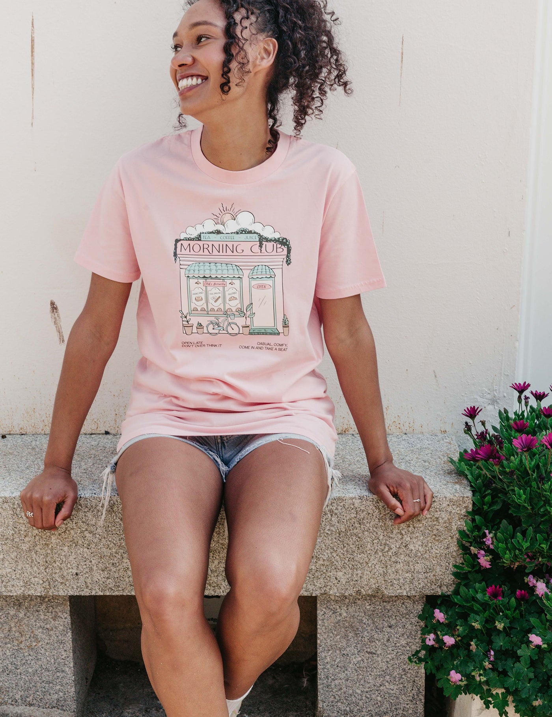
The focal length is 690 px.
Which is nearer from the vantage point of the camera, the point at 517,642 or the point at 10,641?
the point at 517,642

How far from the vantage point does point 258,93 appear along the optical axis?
1.88 m

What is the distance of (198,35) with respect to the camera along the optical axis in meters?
1.75

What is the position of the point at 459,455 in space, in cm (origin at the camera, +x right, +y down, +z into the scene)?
(61, 32, 229)

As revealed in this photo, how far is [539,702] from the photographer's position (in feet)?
5.97

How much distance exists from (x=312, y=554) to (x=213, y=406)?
47 cm

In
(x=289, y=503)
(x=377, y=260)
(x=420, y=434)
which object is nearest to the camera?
(x=289, y=503)

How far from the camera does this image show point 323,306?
200 cm

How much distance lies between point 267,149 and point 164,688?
4.58 feet

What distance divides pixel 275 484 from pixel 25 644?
1.14 meters

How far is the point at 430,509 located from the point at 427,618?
13.7 inches

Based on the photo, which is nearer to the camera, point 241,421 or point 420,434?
point 241,421

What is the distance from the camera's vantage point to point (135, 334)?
253 cm

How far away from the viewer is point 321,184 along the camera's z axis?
1.88 metres

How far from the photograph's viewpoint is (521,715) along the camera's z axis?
1825 mm

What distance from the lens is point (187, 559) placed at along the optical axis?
1.52 meters

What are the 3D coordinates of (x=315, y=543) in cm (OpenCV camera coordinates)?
(11, 49, 183)

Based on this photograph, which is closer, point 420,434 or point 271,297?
point 271,297

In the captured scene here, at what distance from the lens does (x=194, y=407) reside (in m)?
1.86

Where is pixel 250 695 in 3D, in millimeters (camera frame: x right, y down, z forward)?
(-89, 1164, 2381)

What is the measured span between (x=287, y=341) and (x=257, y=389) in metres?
0.16

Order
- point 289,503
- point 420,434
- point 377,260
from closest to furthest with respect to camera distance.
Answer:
point 289,503
point 377,260
point 420,434

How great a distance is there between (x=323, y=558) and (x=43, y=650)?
3.14 ft
